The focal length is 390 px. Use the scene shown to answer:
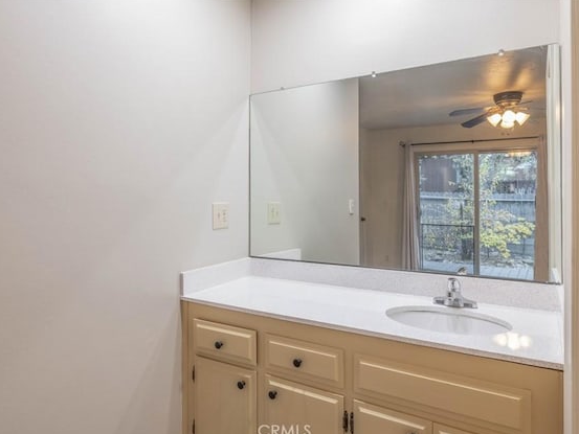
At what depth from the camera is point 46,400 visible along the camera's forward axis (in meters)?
1.20

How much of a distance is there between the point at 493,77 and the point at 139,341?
5.62 feet

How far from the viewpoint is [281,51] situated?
201cm

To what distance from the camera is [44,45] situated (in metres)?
1.18

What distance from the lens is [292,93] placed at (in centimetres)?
200

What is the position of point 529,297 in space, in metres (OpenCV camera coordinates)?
(0.90, 0.30, 1.45)

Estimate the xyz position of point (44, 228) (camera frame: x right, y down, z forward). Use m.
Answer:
(-0.74, 0.04, 1.19)

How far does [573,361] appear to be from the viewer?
58 centimetres

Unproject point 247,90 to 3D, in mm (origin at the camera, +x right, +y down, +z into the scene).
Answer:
(-223, -675, 2078)

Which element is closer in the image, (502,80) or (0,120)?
(0,120)

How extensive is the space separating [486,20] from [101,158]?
5.06 ft

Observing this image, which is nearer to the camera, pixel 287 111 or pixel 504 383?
pixel 504 383

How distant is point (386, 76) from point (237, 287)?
46.6 inches

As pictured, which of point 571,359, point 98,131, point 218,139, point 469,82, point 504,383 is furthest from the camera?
point 218,139

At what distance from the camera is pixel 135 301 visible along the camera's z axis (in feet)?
4.83

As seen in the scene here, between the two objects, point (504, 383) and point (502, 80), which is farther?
point (502, 80)

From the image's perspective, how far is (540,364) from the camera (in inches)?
39.4

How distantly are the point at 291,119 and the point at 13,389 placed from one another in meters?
1.57

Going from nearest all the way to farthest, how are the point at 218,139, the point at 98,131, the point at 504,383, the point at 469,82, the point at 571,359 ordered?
1. the point at 571,359
2. the point at 504,383
3. the point at 98,131
4. the point at 469,82
5. the point at 218,139

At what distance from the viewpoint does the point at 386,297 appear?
1642 mm

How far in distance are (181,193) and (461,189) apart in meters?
1.17

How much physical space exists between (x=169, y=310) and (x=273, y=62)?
1.33 metres

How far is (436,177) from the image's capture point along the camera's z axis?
5.40 feet
